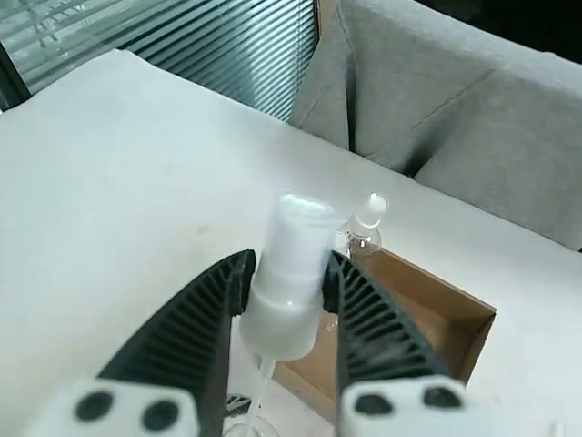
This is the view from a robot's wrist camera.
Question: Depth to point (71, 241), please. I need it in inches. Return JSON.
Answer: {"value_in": 20.0}

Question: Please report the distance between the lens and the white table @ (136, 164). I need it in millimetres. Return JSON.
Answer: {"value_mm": 613}

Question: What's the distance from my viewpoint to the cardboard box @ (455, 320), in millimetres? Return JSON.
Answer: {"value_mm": 429}

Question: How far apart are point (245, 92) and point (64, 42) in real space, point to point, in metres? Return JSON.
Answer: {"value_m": 0.642}

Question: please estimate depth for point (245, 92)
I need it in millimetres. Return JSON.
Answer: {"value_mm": 1353}

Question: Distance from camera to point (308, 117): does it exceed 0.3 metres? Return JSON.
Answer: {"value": true}

